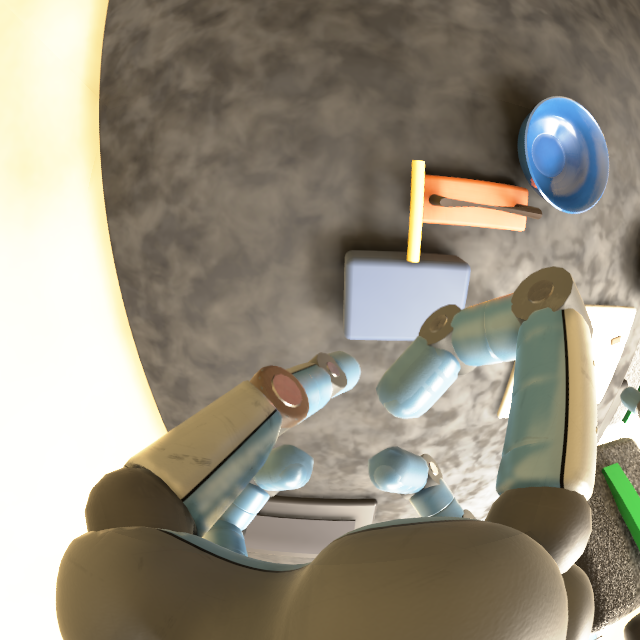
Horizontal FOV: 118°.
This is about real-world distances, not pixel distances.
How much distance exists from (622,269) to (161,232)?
64.1 cm

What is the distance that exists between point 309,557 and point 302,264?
72.6cm

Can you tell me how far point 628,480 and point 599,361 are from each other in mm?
704

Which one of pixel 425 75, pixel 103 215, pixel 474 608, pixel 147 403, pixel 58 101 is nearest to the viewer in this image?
pixel 474 608

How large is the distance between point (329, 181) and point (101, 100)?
32.1cm

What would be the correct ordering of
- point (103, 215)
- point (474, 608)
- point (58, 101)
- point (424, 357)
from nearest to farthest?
point (474, 608)
point (424, 357)
point (58, 101)
point (103, 215)

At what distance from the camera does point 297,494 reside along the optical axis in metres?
0.525

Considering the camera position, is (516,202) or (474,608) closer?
(474,608)

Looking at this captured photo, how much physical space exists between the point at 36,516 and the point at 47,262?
1.329 feet

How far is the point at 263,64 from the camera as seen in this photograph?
247 millimetres

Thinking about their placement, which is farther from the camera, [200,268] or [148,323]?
[148,323]

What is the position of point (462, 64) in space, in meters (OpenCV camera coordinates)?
(0.153, -0.274, 0.230)

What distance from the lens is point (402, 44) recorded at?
228 millimetres

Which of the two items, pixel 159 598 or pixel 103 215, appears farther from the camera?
pixel 103 215

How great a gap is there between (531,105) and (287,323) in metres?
0.398

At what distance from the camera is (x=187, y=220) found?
0.325m

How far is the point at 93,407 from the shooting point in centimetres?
46.2

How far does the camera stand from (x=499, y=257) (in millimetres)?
319

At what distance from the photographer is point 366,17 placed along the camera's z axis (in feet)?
0.707

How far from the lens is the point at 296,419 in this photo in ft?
0.310

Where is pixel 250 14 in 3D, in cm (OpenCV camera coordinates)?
(-7.6, -33.4, 21.7)

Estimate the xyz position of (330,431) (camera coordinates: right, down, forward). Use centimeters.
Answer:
(1.6, 16.6, 44.5)

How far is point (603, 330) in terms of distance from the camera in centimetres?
33.2
